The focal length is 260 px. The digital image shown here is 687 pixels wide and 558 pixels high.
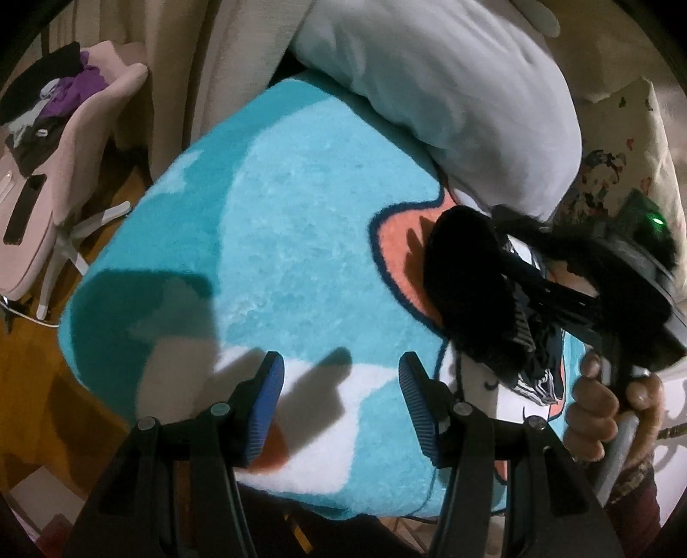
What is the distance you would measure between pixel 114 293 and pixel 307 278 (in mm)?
109

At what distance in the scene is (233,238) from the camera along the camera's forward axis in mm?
132

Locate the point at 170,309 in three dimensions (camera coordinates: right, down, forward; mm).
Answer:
(-85, 10, 110)

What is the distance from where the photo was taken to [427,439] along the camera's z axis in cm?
7.4

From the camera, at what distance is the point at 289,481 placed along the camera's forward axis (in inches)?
4.75

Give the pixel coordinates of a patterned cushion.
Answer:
(623, 163)

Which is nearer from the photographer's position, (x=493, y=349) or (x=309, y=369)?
(x=309, y=369)

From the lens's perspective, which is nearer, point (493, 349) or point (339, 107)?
point (493, 349)

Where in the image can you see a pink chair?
(52, 172)

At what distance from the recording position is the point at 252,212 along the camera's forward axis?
0.457ft

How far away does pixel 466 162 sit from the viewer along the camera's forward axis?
0.706 ft

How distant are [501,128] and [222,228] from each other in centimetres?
22.8

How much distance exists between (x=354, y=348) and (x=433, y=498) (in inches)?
6.26

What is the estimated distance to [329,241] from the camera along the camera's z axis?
0.524 ft

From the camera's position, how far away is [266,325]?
0.435 feet

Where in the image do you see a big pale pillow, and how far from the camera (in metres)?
(451, 86), 0.149 metres

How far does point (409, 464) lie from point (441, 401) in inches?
4.66

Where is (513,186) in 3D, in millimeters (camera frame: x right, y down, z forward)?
(174, -103, 213)

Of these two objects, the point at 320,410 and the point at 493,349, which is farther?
the point at 493,349

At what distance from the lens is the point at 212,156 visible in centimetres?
13.5

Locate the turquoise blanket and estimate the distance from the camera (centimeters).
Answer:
(279, 223), 14.6 centimeters
